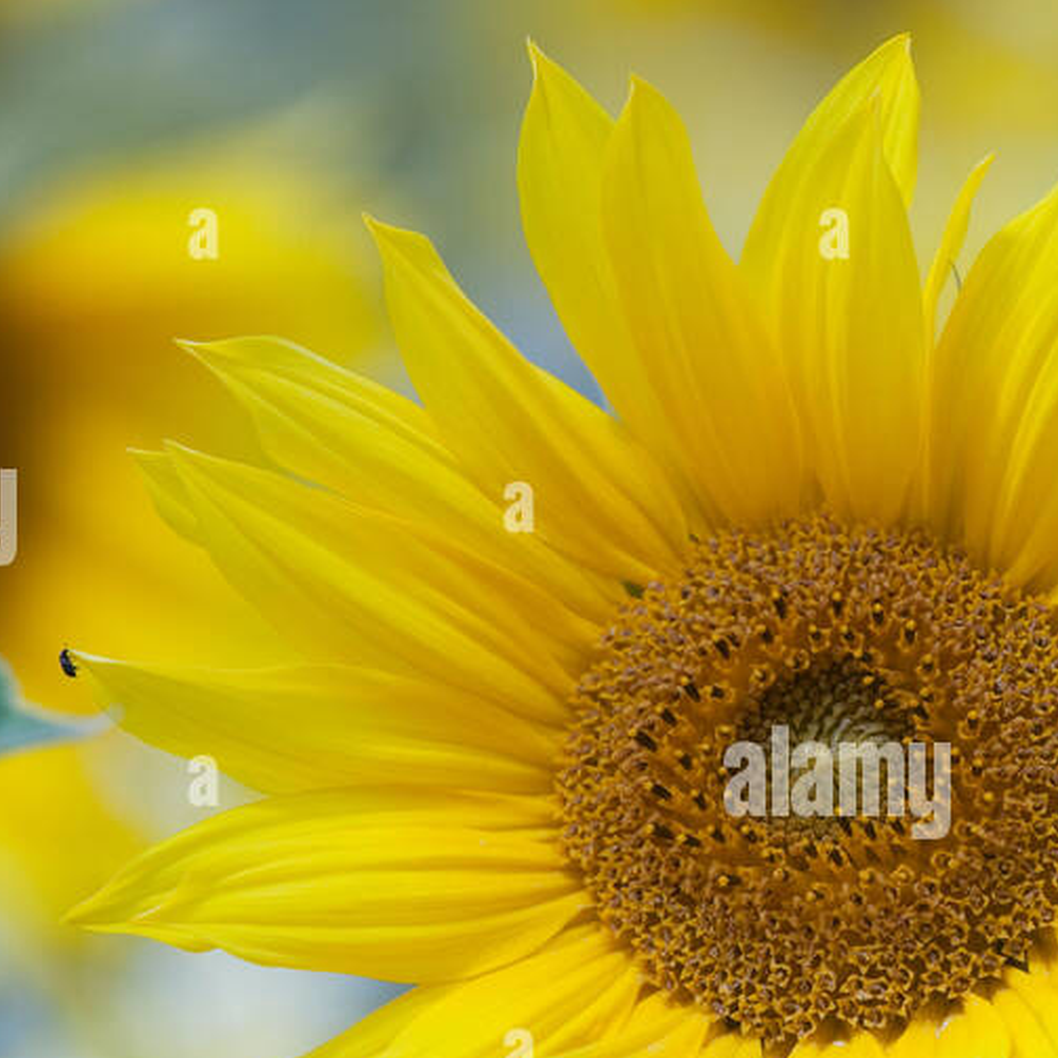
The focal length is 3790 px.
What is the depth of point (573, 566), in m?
0.385
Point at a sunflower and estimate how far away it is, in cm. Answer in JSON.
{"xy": [812, 642], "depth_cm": 38.2}
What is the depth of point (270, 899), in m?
0.372
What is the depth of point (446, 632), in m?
0.381
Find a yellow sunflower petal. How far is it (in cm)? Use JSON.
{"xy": [343, 890], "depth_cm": 37.5}
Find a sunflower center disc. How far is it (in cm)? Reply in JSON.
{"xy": [833, 781], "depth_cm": 37.8}
